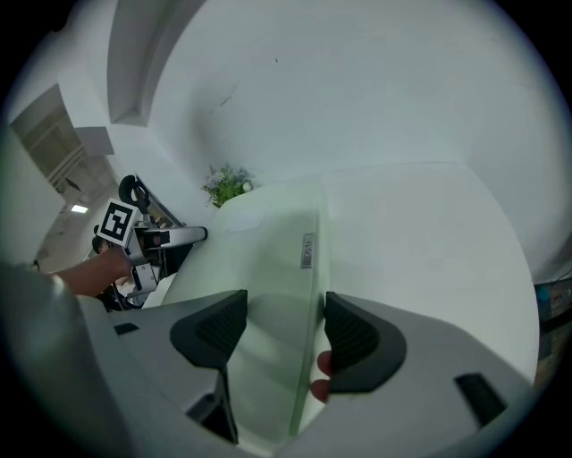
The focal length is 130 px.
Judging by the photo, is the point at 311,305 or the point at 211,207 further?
the point at 211,207

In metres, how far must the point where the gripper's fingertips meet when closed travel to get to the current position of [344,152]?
0.308

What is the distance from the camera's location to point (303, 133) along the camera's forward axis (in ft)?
0.904

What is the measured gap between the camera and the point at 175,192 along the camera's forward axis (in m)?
0.615

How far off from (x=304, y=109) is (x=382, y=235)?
290mm

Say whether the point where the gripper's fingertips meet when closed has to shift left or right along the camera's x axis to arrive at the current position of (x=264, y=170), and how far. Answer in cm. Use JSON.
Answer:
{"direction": "left", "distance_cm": 6.3}

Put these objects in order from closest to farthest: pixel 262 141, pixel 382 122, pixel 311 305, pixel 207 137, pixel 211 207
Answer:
1. pixel 311 305
2. pixel 382 122
3. pixel 262 141
4. pixel 207 137
5. pixel 211 207

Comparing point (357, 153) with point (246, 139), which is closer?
point (357, 153)

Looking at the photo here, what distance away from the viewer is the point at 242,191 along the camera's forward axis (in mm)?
442

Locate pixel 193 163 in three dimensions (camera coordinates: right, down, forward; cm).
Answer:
(-43.1, -29.2, 51.6)

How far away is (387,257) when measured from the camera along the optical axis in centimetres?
17.3

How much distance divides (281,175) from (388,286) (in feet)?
1.232

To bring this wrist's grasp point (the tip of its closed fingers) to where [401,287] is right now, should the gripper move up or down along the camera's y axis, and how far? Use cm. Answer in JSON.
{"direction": "down", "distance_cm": 3.1}

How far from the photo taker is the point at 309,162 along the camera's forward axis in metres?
0.327

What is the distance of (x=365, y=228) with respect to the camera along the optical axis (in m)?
0.210

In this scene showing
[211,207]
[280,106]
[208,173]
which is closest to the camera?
[280,106]

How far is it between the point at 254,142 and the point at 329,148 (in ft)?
0.683

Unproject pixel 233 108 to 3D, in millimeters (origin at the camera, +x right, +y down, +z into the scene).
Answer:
(-141, -312, 276)

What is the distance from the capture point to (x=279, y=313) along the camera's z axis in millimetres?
92

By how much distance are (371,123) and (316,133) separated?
0.385 feet

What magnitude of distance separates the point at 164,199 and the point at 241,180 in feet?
1.710

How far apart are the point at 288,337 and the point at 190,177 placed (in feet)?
2.715

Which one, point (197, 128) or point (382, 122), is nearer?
point (382, 122)

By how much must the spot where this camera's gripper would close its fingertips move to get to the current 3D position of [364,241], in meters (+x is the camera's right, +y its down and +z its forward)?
(0.133, -0.029, 0.096)

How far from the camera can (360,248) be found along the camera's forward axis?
201 millimetres

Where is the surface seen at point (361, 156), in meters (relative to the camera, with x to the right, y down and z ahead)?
(0.166, -0.157, 0.259)

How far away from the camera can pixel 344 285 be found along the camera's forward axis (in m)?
0.186
